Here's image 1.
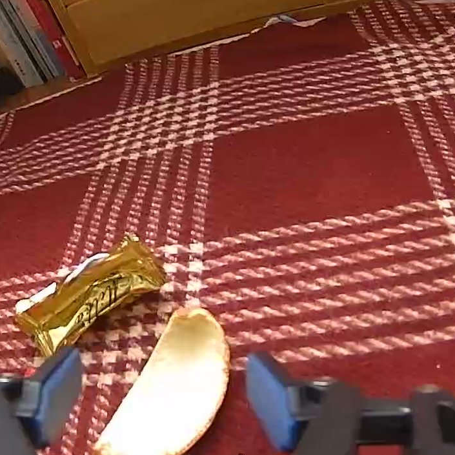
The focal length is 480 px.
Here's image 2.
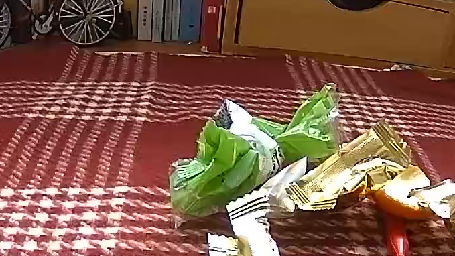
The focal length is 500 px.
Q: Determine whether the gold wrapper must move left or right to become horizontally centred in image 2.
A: Left.
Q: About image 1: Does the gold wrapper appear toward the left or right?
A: Left.
